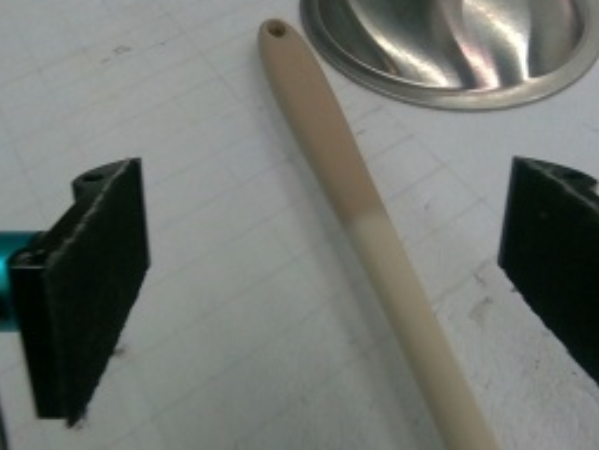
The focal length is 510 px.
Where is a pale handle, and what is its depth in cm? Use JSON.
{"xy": [307, 102], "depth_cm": 20.6}
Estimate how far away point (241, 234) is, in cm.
18.8
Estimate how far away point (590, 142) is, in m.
0.201
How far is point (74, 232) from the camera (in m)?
0.074
